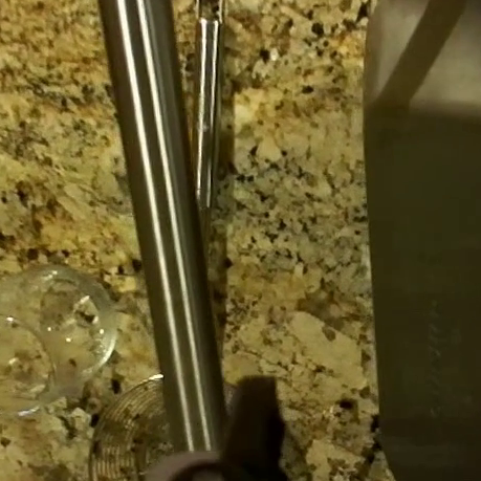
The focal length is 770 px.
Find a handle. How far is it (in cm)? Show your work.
Pixel: (162, 216)
Opposite edges: (134, 209), (196, 201)
Apparent size = √((196 − 134)² + (209 − 201)²) = 63 px
True size ≈ 1.8 cm
Distance = focal length × true size ÷ apparent size = 770 × 1.8 ÷ 63 = 22.0 cm
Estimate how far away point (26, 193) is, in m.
0.540
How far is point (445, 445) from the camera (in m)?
0.340
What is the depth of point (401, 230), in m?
0.332
